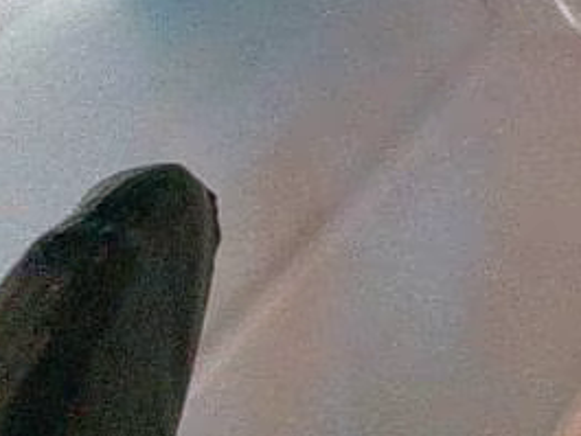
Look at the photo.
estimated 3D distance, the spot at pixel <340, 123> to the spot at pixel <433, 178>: 21 mm
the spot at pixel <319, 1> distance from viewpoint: 163 mm
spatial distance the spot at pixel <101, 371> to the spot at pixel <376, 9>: 102 mm
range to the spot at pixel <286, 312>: 127 mm
